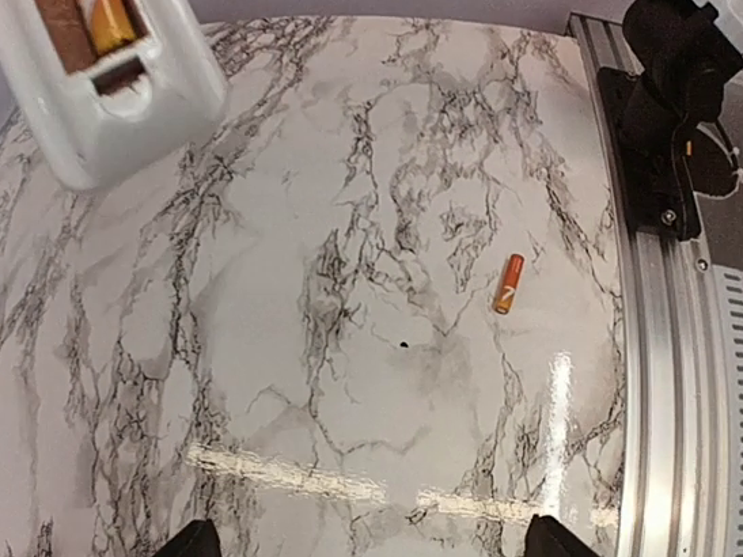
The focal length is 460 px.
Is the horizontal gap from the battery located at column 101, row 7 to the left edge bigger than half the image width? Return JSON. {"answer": "no"}
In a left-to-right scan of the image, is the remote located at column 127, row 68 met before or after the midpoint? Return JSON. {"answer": "before"}
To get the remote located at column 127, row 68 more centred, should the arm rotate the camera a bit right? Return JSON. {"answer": "no"}
